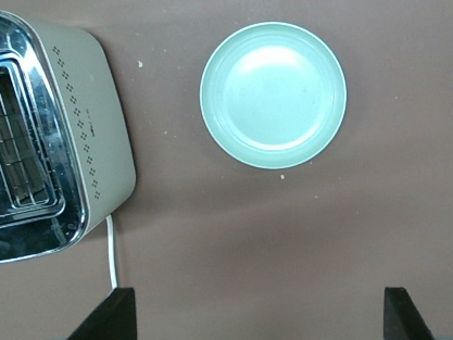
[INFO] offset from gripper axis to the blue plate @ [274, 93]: Left by 1.0 centimetres and up by 8.5 centimetres
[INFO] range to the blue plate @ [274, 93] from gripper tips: 44.1 centimetres
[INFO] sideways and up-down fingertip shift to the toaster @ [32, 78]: Left by 23.6 centimetres and up by 9.7 centimetres
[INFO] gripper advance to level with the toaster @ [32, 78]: 24.6 centimetres
